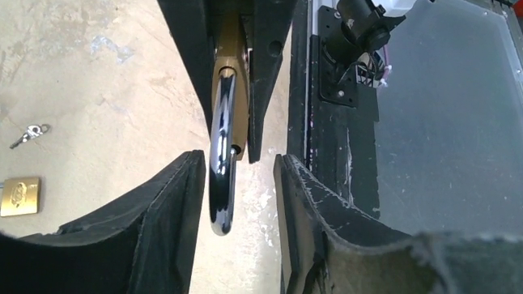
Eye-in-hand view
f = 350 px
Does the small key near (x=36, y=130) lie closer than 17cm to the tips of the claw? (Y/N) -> N
